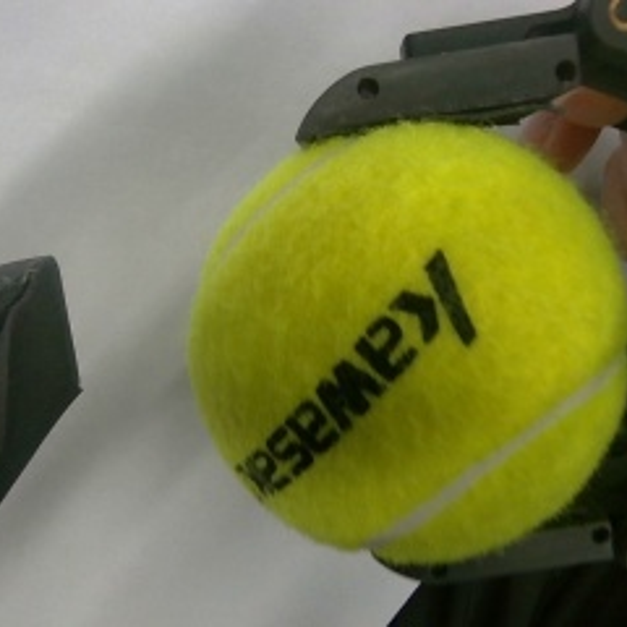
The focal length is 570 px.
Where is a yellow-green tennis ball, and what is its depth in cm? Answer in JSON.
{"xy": [414, 312], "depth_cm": 6.4}
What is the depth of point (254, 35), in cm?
14.5
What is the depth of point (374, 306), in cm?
6.5
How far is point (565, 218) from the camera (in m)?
0.07
